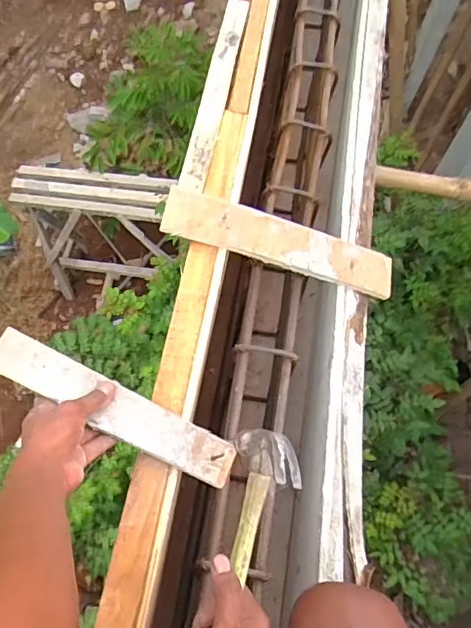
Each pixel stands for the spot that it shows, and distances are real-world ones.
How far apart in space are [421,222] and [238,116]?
4.609ft

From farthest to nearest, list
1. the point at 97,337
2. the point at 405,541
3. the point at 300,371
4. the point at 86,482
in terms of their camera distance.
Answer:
the point at 97,337
the point at 405,541
the point at 86,482
the point at 300,371

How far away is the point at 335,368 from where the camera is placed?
0.724 metres

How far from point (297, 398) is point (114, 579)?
1.730ft

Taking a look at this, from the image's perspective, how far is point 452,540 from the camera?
7.002 ft

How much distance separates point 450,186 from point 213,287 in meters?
0.985

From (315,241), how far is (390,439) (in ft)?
4.664

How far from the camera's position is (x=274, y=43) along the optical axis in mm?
1451

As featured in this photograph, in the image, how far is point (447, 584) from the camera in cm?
214.4

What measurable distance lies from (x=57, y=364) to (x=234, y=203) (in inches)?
13.14

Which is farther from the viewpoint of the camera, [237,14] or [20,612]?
[237,14]

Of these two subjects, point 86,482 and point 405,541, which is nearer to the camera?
point 86,482

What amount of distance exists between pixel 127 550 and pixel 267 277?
25.03 inches

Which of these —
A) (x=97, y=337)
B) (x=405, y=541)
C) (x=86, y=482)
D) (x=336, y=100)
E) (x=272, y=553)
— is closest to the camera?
(x=272, y=553)

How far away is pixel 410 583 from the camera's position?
211.5 cm

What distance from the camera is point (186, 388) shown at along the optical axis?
0.645 metres

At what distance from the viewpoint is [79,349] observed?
2.362 metres

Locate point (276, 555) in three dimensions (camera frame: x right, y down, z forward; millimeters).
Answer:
(69, 401, 872)

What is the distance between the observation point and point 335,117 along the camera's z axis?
118.5 cm

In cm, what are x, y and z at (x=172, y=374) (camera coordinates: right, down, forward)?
(-7.8, 7.4, 64.9)

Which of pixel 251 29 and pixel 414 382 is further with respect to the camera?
pixel 414 382

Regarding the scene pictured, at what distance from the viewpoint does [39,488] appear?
0.432m

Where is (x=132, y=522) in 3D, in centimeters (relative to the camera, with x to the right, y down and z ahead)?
(-11.4, 23.0, 57.4)
